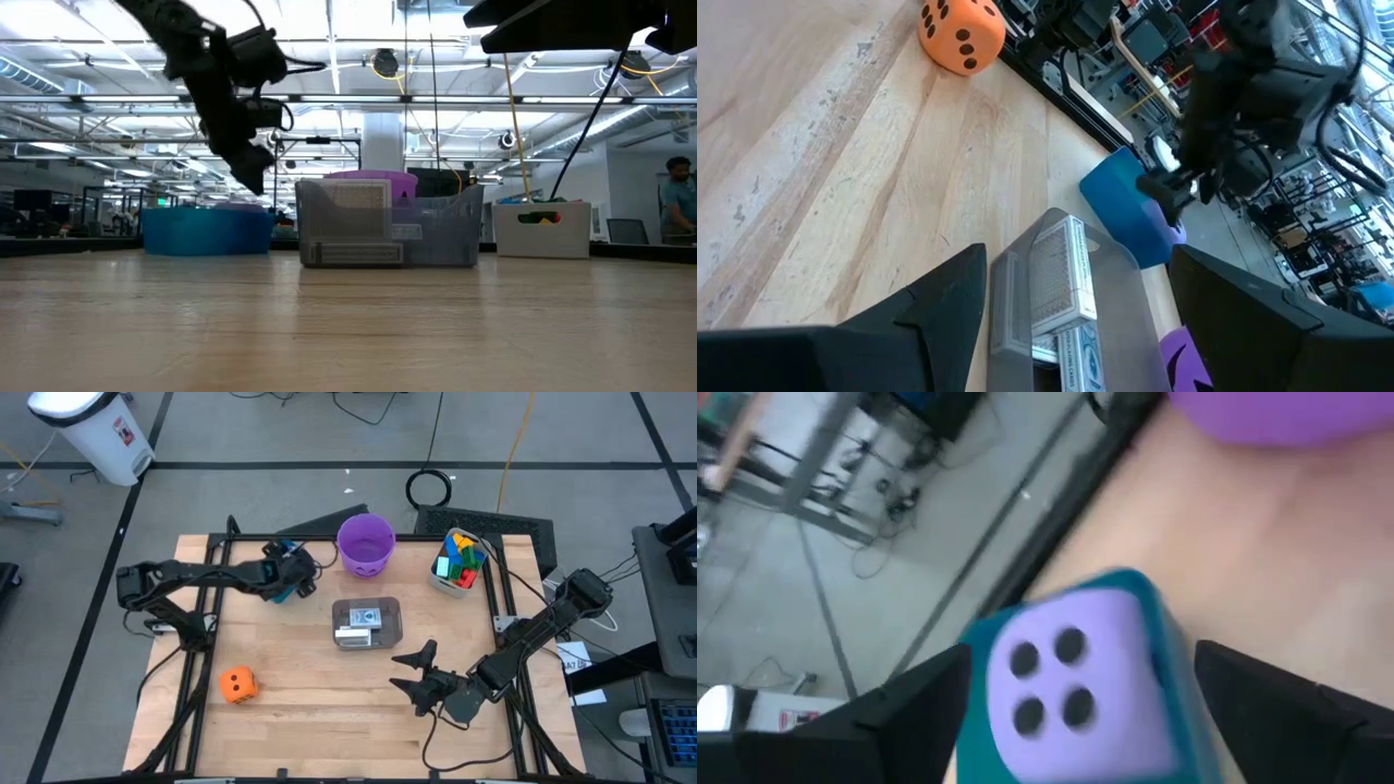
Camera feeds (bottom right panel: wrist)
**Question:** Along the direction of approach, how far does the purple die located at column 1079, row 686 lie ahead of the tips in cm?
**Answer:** 2 centimetres.

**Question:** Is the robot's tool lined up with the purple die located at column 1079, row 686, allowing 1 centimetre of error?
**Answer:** No.

